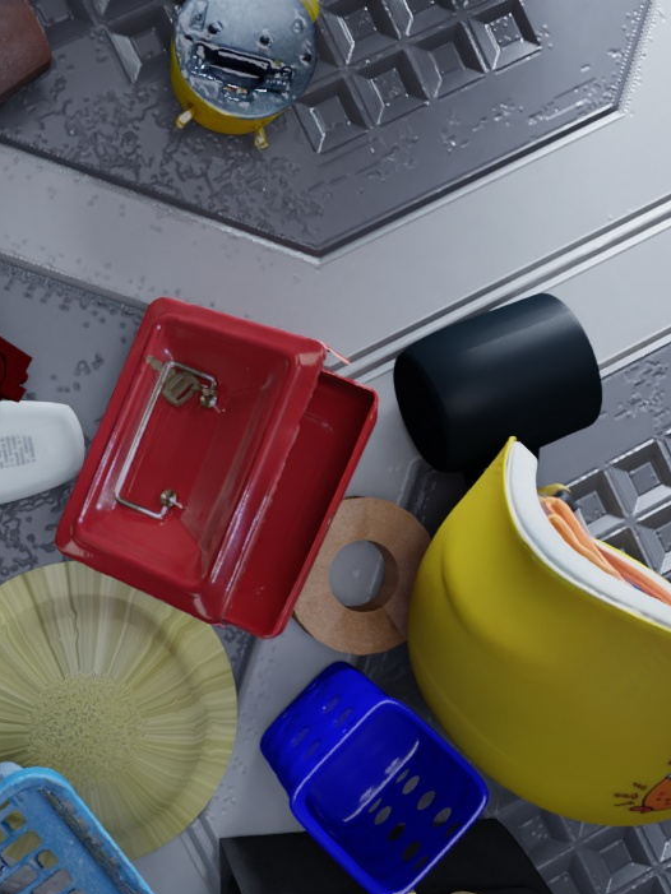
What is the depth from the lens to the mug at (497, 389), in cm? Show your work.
Opposite edges: (405, 428), (589, 341)
True span parallel to the image plane ≈ 12.1 cm
Span in pixels = √((589 − 405)² + (428 − 341)²) = 204 px
Focal length ≈ 1170 px
Distance = focal length × true span / span in pixels = 1170 × 12.1 / 204 = 69.4 cm
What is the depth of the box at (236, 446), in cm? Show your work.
Opposite edges: (281, 329), (167, 604)
True span parallel to the image plane ≈ 16.6 cm
Span in pixels = √((281 − 167)² + (604 − 329)²) = 298 px
Distance = focal length × true span / span in pixels = 1170 × 16.6 / 298 = 65.2 cm
